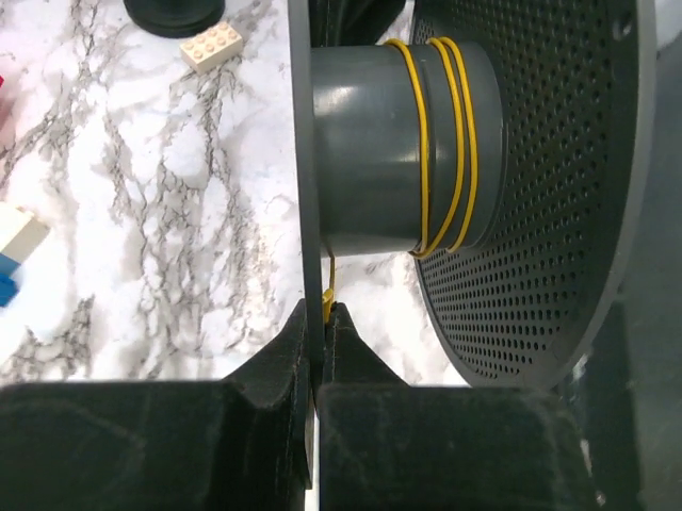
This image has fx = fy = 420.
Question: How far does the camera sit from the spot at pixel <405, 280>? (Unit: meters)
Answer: ~0.428 m

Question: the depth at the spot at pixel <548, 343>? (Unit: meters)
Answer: ~0.120 m

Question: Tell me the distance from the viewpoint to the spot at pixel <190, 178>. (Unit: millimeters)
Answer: ~432 mm

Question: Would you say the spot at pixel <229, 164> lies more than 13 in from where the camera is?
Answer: yes

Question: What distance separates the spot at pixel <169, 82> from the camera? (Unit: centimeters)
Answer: ~46.6 cm

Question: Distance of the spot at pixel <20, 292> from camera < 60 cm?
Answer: yes

